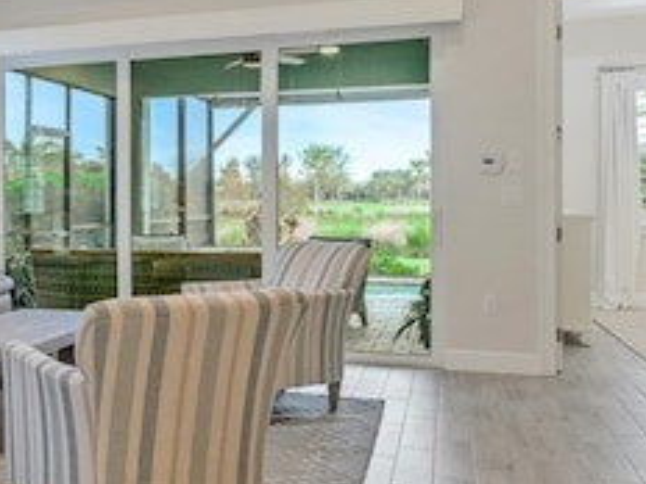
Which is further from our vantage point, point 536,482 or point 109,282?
point 109,282

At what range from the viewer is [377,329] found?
6360mm

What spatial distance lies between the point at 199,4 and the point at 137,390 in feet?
14.5

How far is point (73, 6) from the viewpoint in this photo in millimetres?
6260

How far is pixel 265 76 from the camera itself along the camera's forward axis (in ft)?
20.3

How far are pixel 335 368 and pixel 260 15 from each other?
2659 mm

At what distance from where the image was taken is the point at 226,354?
2413 mm

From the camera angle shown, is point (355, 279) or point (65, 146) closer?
point (355, 279)

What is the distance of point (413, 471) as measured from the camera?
3800 mm

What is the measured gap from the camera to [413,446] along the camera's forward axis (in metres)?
4.18

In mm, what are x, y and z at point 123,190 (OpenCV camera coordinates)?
(-1549, -403, 6460)

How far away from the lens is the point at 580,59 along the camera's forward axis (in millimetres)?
9380

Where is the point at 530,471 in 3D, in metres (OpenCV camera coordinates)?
(0.80, 0.95, 3.90)

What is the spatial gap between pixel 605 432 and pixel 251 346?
270 cm

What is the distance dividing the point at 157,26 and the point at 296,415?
10.2 feet

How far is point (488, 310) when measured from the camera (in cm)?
599

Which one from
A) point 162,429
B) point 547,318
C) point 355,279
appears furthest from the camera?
point 547,318

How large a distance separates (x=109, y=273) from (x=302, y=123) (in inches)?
74.6

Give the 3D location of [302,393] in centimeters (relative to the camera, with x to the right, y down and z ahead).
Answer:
(-16, 89, 518)

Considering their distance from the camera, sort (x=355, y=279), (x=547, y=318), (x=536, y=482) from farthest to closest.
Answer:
(x=547, y=318) → (x=355, y=279) → (x=536, y=482)

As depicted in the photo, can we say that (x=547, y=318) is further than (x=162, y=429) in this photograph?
Yes

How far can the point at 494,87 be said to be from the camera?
5943mm

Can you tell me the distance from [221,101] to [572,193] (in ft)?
14.8
